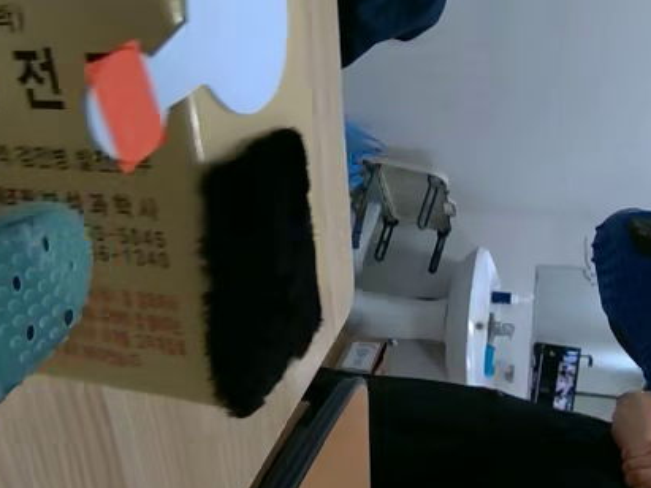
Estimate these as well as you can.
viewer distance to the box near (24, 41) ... 20.2cm
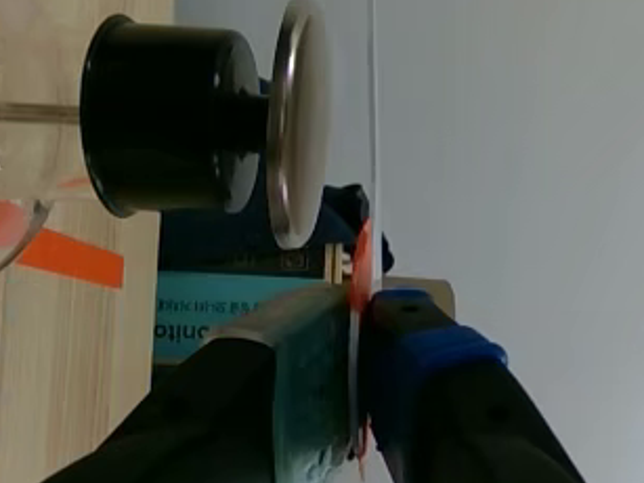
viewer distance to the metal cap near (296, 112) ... 15.2cm
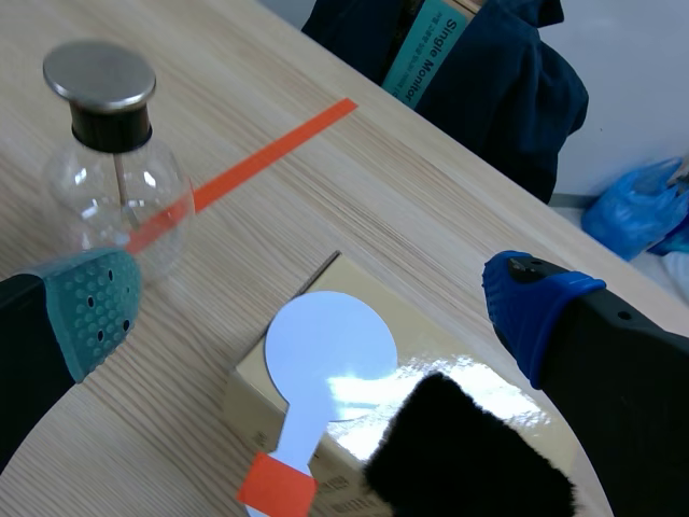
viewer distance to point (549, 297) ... 9.0cm
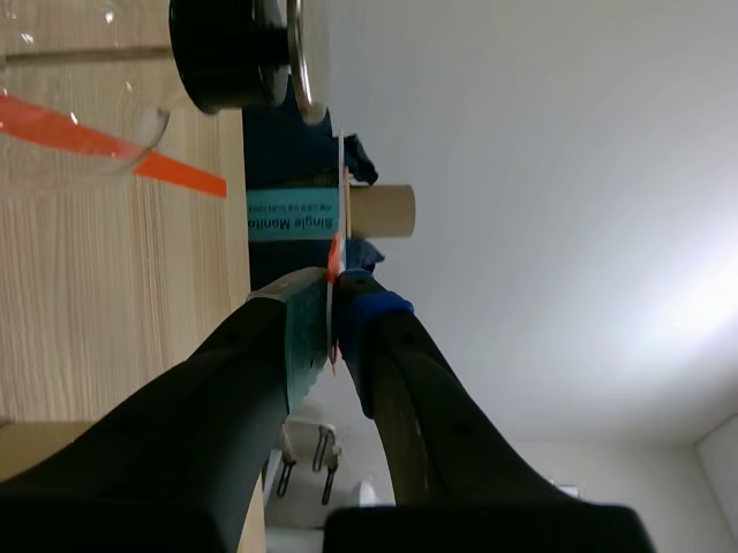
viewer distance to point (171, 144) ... 35.4cm
